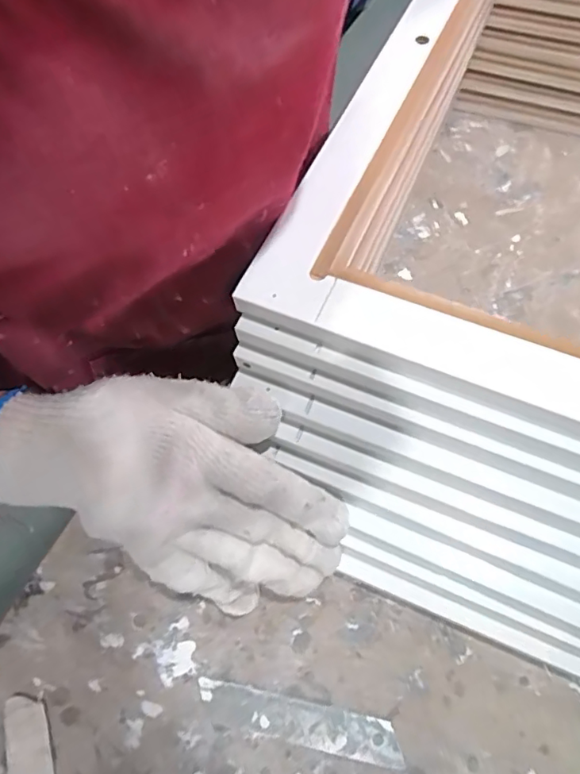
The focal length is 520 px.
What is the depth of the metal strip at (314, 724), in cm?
25.5
